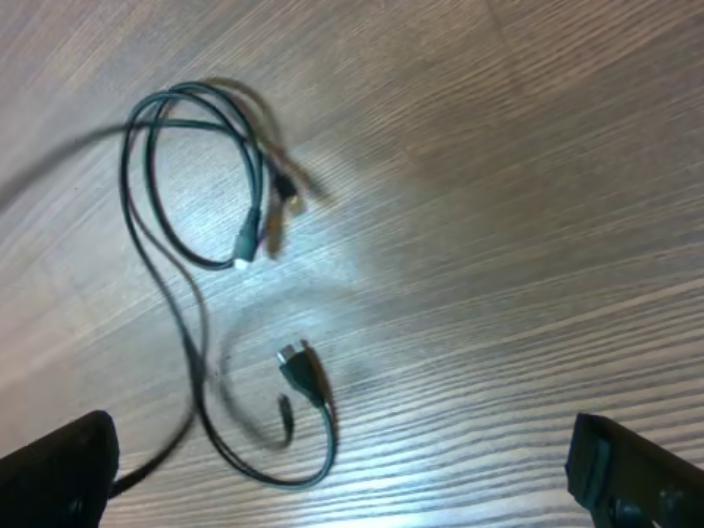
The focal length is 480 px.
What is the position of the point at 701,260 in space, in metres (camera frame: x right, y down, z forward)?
(0.178, -0.002, 0.240)

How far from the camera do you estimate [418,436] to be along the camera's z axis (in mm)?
330

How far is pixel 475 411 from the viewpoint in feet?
1.011

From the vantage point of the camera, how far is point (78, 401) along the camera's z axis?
0.502 m

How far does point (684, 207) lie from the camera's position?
9.41 inches

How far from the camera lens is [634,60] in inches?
9.33

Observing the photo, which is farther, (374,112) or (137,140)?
(137,140)

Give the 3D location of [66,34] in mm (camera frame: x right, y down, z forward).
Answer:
(-250, -201, 412)

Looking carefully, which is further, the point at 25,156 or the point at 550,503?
the point at 25,156

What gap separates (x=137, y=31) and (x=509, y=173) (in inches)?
12.30

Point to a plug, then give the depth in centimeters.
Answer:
[298,364], 35.9 centimeters

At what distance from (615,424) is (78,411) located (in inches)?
21.89

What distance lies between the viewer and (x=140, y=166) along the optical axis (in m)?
0.401

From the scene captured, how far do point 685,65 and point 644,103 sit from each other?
0.075 ft

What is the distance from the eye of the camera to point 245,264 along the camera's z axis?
369 millimetres

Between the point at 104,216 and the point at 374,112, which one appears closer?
the point at 374,112

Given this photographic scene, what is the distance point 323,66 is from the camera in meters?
0.311

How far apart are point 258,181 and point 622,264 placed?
9.54 inches
